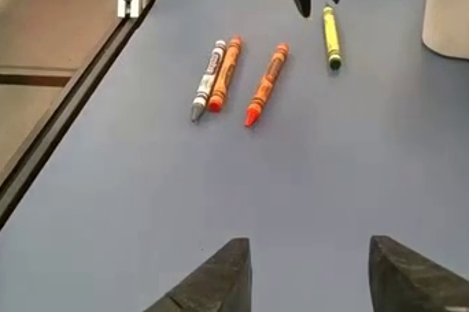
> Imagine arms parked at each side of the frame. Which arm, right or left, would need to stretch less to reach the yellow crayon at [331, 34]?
right
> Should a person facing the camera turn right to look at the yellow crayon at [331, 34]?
no
